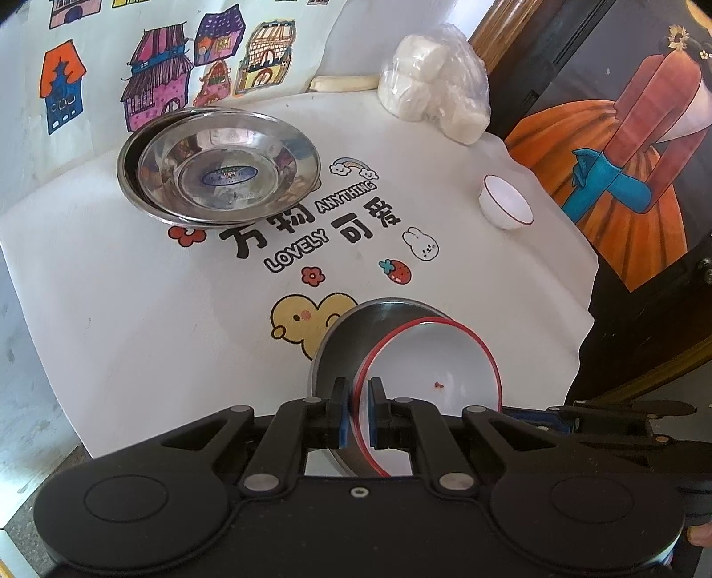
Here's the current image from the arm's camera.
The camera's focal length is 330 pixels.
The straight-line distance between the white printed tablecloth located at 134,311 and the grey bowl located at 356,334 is 6.0 inches.
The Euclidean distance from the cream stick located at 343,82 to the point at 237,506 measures 20.5 inches.
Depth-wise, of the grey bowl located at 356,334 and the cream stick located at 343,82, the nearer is the grey bowl.
